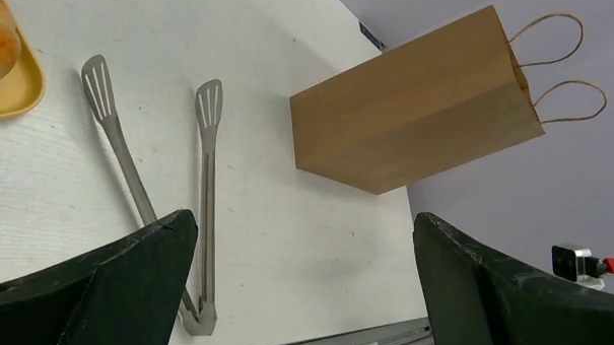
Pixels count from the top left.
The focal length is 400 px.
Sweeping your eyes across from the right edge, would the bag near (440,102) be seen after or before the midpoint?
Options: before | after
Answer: before
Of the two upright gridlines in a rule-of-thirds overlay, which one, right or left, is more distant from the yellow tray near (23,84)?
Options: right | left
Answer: right
